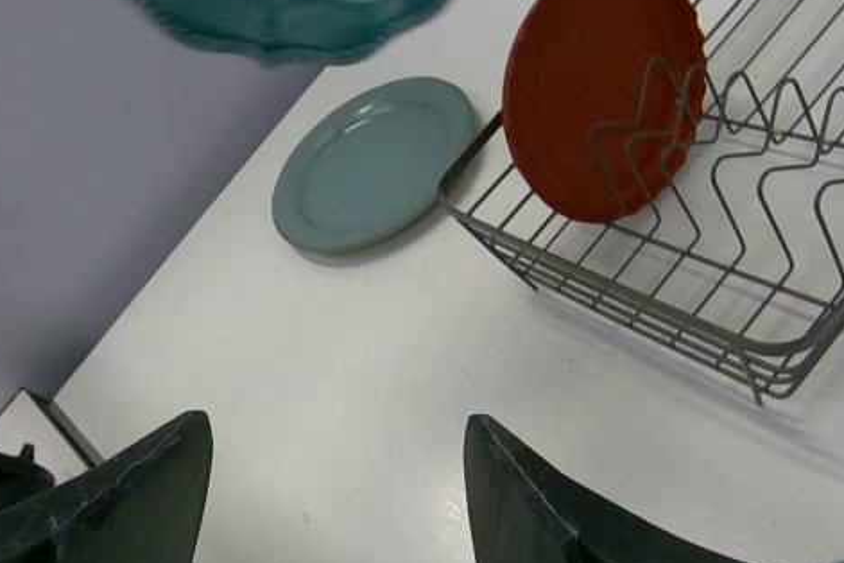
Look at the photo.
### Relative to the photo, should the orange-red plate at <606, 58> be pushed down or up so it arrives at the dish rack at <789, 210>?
down

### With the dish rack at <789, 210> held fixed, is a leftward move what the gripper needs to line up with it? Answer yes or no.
no

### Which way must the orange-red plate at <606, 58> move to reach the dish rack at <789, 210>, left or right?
right

